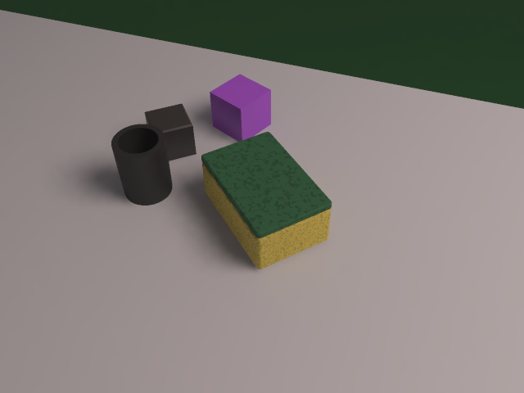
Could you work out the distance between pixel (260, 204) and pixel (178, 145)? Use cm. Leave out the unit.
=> 11.9
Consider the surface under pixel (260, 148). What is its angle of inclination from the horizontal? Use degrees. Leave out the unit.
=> 0
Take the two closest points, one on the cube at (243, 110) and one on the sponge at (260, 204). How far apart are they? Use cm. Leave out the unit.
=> 3.8
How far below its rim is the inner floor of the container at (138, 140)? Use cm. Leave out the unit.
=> 4.7
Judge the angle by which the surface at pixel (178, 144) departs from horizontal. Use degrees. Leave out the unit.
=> 90
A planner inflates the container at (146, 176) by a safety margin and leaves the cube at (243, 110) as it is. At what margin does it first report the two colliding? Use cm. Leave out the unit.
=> 7.1
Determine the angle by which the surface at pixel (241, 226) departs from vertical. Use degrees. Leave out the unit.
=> 1
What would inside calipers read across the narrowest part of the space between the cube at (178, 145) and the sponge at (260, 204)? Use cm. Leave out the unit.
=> 4.5
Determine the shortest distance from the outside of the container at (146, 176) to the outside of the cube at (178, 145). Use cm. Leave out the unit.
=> 0.9
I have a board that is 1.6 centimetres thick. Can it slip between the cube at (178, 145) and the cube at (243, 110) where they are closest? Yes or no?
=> Yes
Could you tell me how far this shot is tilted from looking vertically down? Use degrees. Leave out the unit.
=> 45
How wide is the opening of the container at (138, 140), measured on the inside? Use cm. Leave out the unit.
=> 3.0
